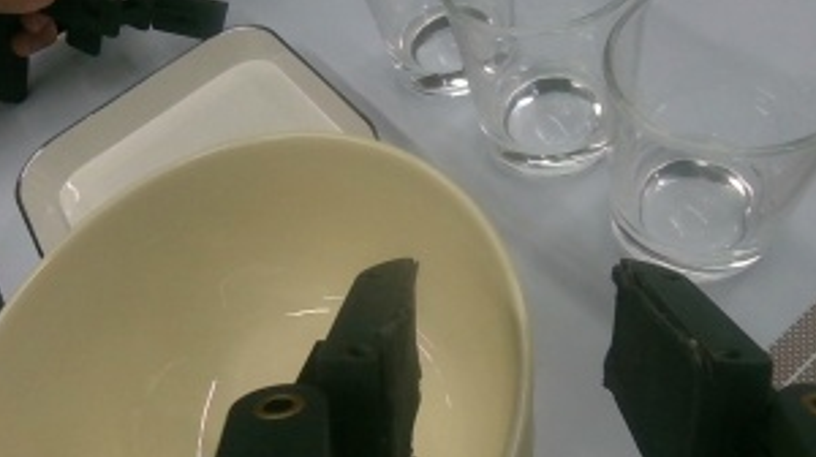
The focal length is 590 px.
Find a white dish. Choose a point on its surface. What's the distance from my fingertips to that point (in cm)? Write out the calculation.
Where the fingertips would meet: pixel (508, 299), depth: about 11.2 cm
White dish: pixel (240, 91), depth: about 31.8 cm
Ahead = object depth - fingertip depth = 31.8 - 11.2 = 20.6 cm
Right of the fingertips: about -12.8 cm
Down from the fingertips: about -10.0 cm
Distance = sqrt(ahead^2 + right^2 + down^2) = sqrt(20.6^2 + (-12.8)^2 + (-10.0)^2) = 26.2 cm
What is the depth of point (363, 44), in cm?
32.9
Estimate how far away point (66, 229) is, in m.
0.29
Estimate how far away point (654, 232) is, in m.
0.21
